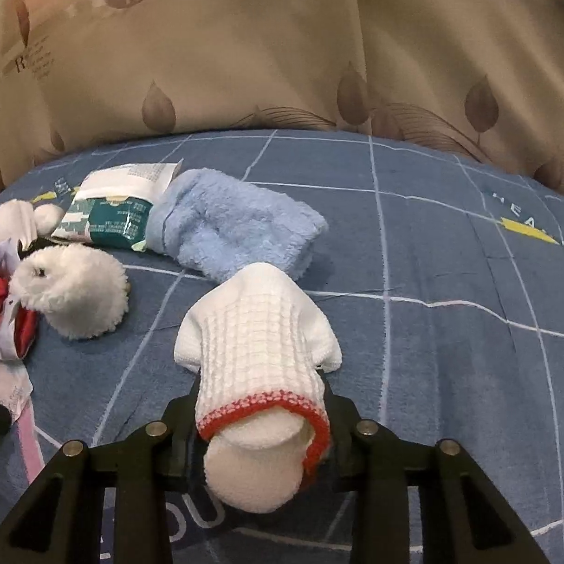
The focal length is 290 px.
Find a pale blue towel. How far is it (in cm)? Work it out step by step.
Pixel: (218, 223)
Endpoints: (212, 278), (254, 184)
Apparent size = √((254 - 212)² + (278 - 184)²) = 103 px
Actual size ≈ 5.7 cm
Depth = focal length × actual size / apparent size = 290 × 5.7 / 103 = 16.0 cm
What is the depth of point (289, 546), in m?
0.078
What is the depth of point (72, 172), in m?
0.362
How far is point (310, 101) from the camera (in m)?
0.303
